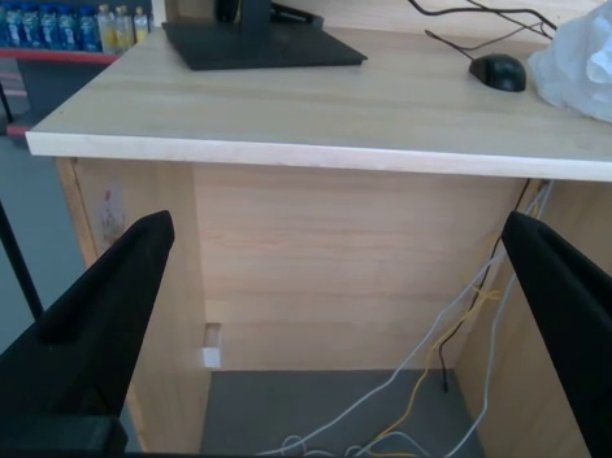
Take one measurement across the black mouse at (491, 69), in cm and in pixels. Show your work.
Physical size ≈ 7.0 cm
Endpoints: (469, 66), (526, 76)
Size in pixels = √((526 - 469)² + (76 - 66)²) = 58 px
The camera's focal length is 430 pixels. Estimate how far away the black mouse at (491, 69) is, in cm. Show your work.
Depth = focal length · physical size / size in pixels = 430 · 7.0 / 58 = 51.9 cm
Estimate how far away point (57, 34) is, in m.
1.60
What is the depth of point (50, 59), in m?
1.63
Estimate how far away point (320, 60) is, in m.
0.51
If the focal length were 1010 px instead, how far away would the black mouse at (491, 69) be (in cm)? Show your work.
Depth = focal length · physical size / size in pixels = 1010 · 7.0 / 58 = 121.9 cm
